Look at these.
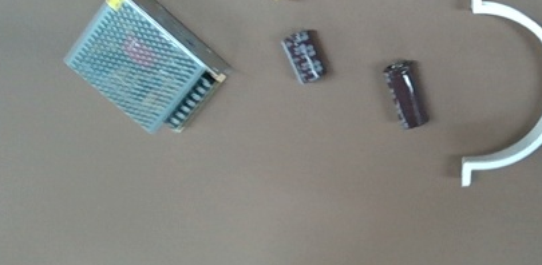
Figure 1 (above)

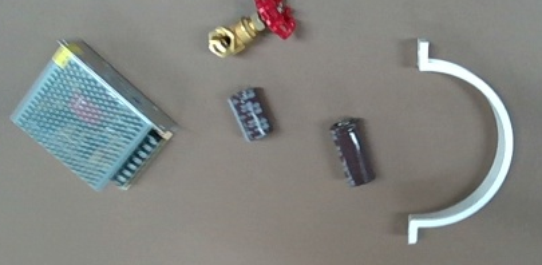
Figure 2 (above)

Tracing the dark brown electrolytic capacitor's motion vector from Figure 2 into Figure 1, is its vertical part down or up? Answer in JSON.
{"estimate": "up"}
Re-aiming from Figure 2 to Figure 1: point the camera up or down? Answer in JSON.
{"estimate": "down"}
